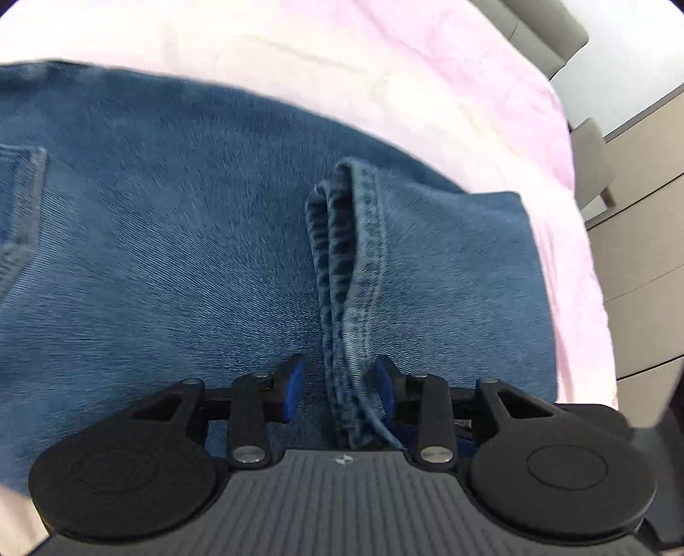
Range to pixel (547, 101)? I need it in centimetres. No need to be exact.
68 centimetres.
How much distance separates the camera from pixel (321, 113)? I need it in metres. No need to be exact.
0.22 metres.
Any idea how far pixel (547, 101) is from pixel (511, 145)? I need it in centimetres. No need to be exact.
45 centimetres.
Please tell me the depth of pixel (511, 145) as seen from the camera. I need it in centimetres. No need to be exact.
49 centimetres.
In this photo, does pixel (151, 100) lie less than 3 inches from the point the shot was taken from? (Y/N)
N.
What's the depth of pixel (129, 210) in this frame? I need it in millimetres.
122 millimetres.
